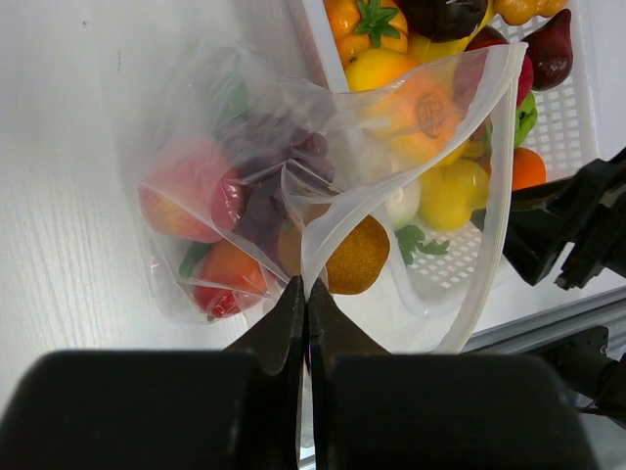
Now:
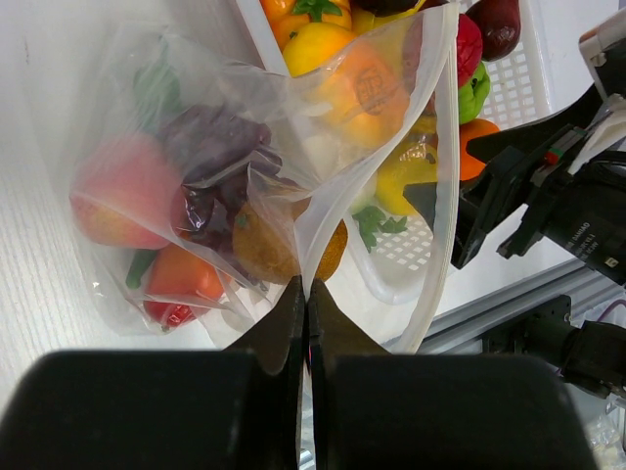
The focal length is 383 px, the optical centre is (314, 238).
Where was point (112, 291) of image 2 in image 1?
[168, 278]
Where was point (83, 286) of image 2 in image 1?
[143, 273]
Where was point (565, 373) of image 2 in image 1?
[600, 405]
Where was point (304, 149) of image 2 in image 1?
[361, 162]
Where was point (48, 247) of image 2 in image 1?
[117, 235]
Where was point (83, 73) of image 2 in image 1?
[163, 82]
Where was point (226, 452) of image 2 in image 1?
on the gripper
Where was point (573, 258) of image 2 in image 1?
[614, 288]
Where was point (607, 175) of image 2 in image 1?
moved
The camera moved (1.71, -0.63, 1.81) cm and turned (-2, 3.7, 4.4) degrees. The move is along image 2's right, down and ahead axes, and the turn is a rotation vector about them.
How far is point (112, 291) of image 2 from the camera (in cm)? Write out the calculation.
In image 1: (168, 278)
Lens distortion: small
Without the rotation = (168, 278) rotated by (2, -3.7, -4.4) degrees = (143, 278)
Parallax in x = 143 - 112 = 31 px
Pixels from centre = 143 - 314 = -171 px
Depth = (focal length * move right - pixels from centre * move ahead) / parallax = (383 * 1.71 - (-171) * 1.81) / 31 = (654.93 - (-309.51)) / 31 = 964.44 / 31 = 31.1 cm
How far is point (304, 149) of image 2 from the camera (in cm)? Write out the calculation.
In image 1: (361, 162)
Lens distortion: small
Without the rotation = (361, 162) rotated by (2, -3.7, -4.4) degrees = (330, 146)
Parallax in x = 330 - 304 = 26 px
Pixels from centre = 330 - 314 = 16 px
Depth = (focal length * move right - pixels from centre * move ahead) / parallax = (383 * 1.71 - 16 * 1.81) / 26 = (654.93 - 28.96) / 26 = 625.97 / 26 = 24.1 cm
